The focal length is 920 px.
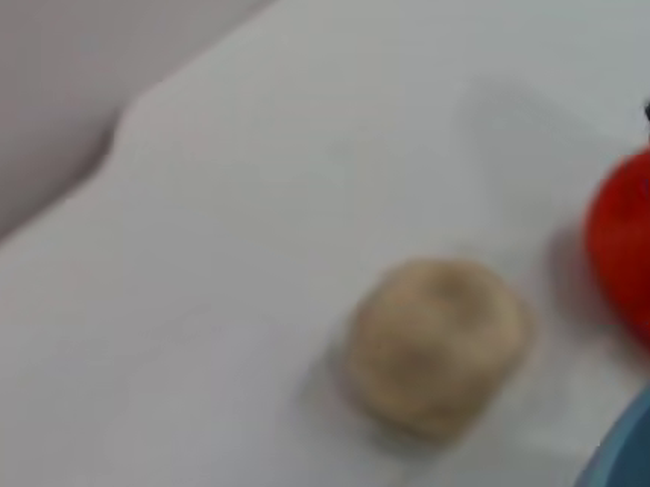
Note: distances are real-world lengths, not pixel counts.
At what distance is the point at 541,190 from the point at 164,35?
0.19 meters

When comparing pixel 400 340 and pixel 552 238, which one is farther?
pixel 552 238

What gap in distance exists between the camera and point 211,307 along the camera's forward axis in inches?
14.09

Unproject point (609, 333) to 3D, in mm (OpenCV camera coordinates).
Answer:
(110, 34, 364)

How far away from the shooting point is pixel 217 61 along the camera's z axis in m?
0.47

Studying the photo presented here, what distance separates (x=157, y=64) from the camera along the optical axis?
0.43 m

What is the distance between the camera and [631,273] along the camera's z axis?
1.155ft

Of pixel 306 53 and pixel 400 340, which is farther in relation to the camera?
pixel 306 53

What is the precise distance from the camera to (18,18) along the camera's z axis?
345 mm

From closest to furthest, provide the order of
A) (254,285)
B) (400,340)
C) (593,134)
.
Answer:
(400,340) → (254,285) → (593,134)

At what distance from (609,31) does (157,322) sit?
0.31m

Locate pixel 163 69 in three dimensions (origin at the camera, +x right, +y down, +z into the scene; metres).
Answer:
(-0.078, -0.084, 0.441)

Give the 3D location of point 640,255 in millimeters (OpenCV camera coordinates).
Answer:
(117, 4, 349)

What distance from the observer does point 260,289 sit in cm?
36.6

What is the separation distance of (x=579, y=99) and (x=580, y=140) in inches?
1.28

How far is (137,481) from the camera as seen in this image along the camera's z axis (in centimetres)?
30.5

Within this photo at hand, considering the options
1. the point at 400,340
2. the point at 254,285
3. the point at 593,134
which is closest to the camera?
the point at 400,340

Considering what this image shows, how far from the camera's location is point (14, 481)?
30.2 cm

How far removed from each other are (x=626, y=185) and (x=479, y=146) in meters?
0.09

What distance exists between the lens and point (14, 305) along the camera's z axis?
13.86 inches

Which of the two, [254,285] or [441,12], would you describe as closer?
[254,285]

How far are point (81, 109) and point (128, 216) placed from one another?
5.4 cm

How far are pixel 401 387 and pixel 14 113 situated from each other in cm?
19.0
